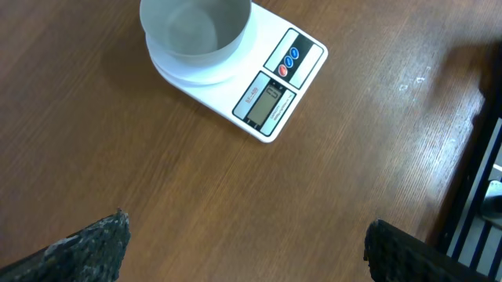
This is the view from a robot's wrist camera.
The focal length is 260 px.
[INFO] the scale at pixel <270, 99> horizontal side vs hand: right
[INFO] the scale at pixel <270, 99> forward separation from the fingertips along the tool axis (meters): 0.240
